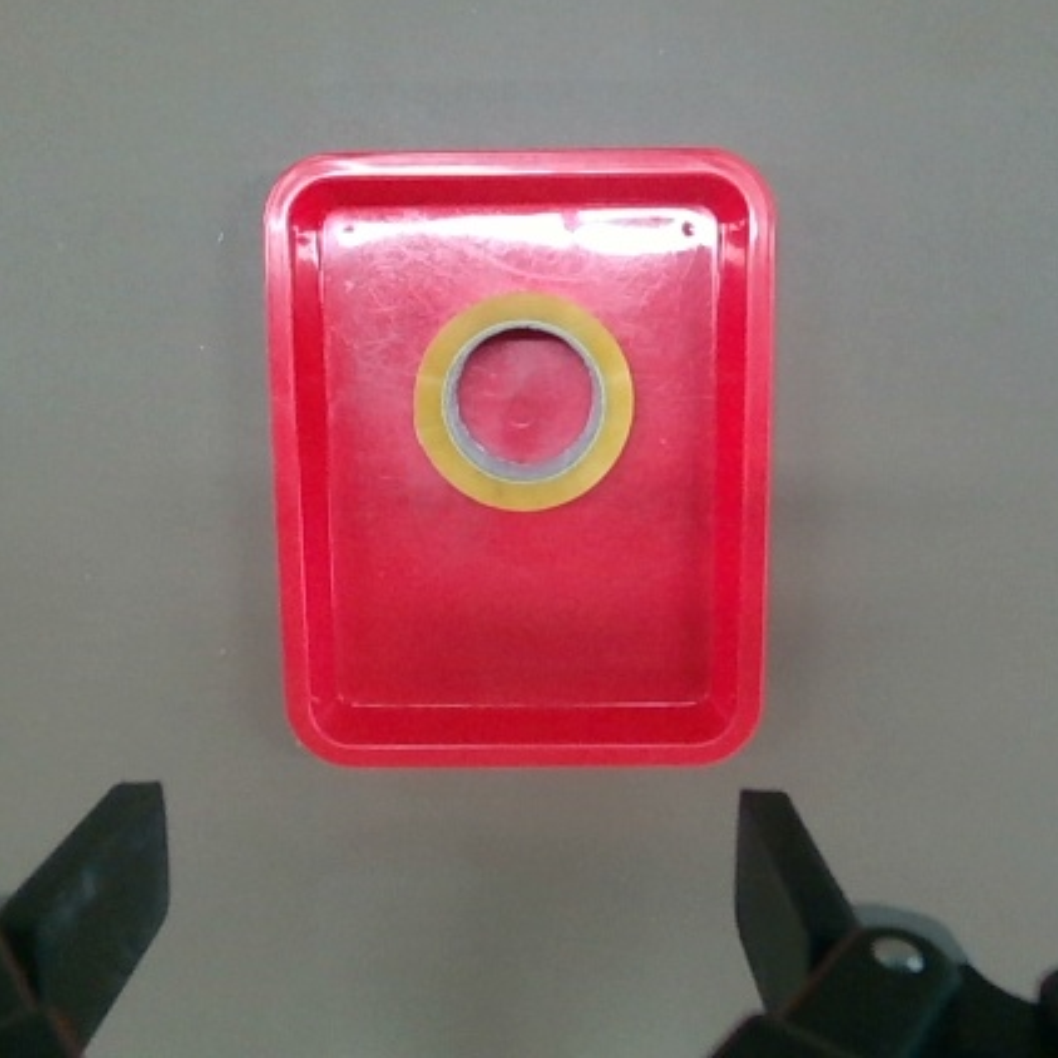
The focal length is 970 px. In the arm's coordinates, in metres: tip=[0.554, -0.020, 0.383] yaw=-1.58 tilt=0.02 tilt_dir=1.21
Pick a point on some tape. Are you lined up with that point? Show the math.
Tape: at (500, 482)
Spot straight below the gripper: (511, 506)
Offset right in the picture ≈ -0.006 m
Offset up in the picture ≈ 0.012 m
Picture right, in the arm's axes = (cos(yaw), sin(yaw)) = (cos(-1.58), sin(-1.58)) = (-0.009, -1.000)
Picture up, in the arm's axes = (-sin(yaw), cos(yaw)) = (1.000, -0.009)
Move = offset right × picture right + offset up × picture up = -0.006 × (-0.009, -1.000) + 0.012 × (1.000, -0.009) = (0.012, 0.006) m
Goal = tip + move = (0.554, -0.020) + (0.012, 0.006) = (0.566, -0.014) m
Distance to move = √(0.012² + 0.006²) = 0.013 m
Lined up (within 0.02 m)? 0.013 < 0.02, so yes
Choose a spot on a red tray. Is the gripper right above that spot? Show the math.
Red tray: at (522, 344)
Spot straight below the gripper: (511, 506)
Offset right in the picture ≈ 0.005 m
Offset up in the picture ≈ 0.082 m
Picture right, in the arm's axes = (cos(yaw), sin(yaw)) = (cos(-1.58), sin(-1.58)) = (-0.009, -1.000)
Picture up, in the arm's axes = (-sin(yaw), cos(yaw)) = (1.000, -0.009)
Move = offset right × picture right + offset up × picture up = 0.005 × (-0.009, -1.000) + 0.082 × (1.000, -0.009) = (0.082, -0.006) m
Goal = tip + move = (0.554, -0.020) + (0.082, -0.006) = (0.636, -0.026) m
Distance to move = √(0.082² + (-0.006)²) = 0.082 m
Lined up (within 0.02 m)? 0.082 ≥ 0.02, so no
